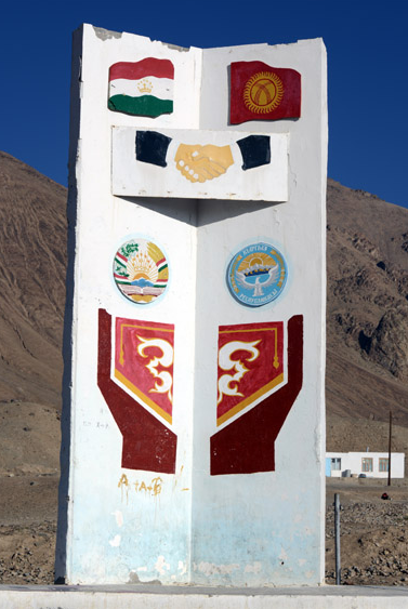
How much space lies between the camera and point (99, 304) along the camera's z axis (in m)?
11.5

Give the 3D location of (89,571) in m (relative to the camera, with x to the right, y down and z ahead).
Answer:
(-1.22, 2.83, 11.02)

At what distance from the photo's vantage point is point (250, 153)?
475 inches

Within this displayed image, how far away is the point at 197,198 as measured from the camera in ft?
39.7

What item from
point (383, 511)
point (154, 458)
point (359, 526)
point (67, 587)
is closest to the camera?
point (67, 587)

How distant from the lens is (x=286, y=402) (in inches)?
459

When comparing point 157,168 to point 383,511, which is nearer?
point 157,168

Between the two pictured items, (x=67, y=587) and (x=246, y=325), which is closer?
(x=67, y=587)

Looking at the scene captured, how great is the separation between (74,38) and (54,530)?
18432 mm

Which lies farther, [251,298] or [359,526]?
[359,526]

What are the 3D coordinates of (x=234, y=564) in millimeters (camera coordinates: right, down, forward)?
(337, 2891, 11576)

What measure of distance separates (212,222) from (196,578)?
410 centimetres

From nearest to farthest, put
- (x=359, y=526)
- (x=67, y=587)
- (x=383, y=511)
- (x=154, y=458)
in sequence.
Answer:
1. (x=67, y=587)
2. (x=154, y=458)
3. (x=359, y=526)
4. (x=383, y=511)

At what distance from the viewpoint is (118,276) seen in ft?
38.3

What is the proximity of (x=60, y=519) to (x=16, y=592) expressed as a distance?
1.91 meters

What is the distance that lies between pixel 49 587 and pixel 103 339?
289 centimetres

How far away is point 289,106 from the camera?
477 inches

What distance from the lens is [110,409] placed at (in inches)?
448

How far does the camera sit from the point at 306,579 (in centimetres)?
1131

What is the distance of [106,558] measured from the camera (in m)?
11.2

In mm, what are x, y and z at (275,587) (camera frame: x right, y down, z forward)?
(769, 3051, 11194)

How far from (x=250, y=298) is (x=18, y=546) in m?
14.2

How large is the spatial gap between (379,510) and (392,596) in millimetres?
31983
